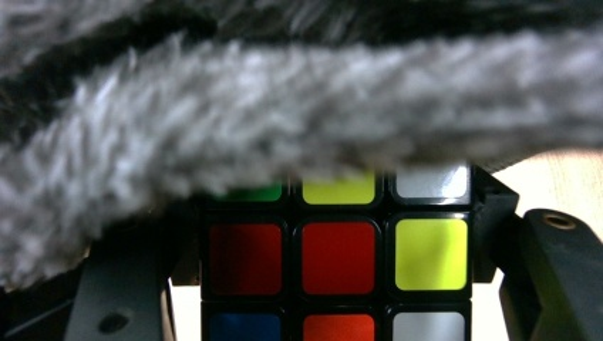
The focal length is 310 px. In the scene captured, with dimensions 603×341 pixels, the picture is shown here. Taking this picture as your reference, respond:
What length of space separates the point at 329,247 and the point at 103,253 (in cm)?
4.5

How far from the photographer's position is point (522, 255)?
6.5 cm

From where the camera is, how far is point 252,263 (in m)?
0.069

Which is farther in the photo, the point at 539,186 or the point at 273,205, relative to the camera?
the point at 539,186

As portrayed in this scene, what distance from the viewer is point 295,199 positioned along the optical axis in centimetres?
7.0

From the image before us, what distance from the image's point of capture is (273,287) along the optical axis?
70mm

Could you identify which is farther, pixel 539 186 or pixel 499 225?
pixel 539 186

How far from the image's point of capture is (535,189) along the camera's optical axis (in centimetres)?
16.7

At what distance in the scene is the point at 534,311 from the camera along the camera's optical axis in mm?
62

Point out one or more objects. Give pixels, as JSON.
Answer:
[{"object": "grey fluffy cloth", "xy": [285, 107]}]

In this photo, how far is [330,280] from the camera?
0.228ft

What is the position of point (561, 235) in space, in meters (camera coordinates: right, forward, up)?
(0.051, 0.061, -0.013)

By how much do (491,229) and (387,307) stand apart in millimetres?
30

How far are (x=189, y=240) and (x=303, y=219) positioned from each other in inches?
1.11

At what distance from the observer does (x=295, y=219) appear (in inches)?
2.72

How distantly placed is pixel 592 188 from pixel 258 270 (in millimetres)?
188

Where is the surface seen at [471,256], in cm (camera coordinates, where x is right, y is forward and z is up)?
(3.8, 6.9, -1.9)
